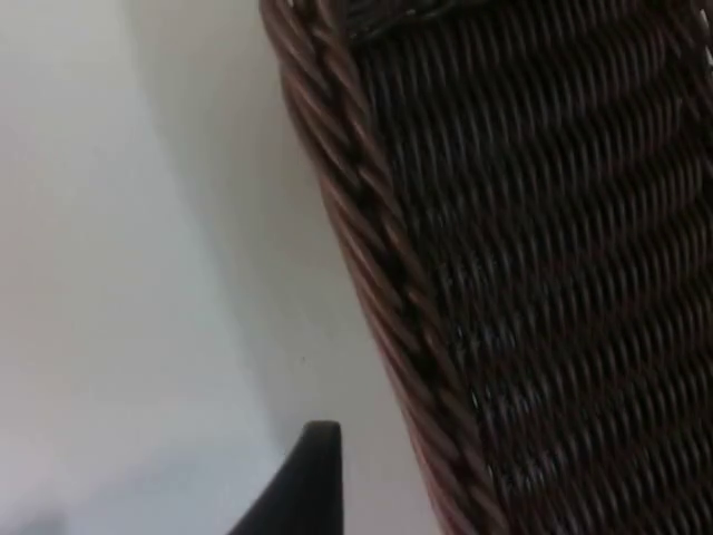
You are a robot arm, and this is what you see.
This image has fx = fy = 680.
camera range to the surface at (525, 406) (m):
0.23
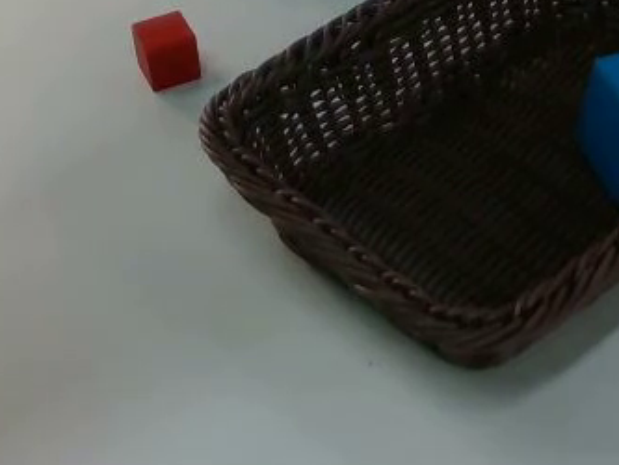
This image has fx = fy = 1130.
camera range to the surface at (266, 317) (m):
0.51
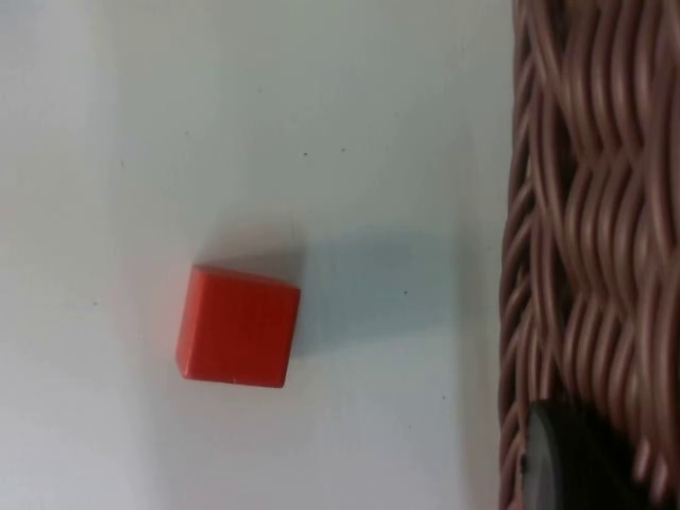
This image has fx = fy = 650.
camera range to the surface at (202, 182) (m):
0.20
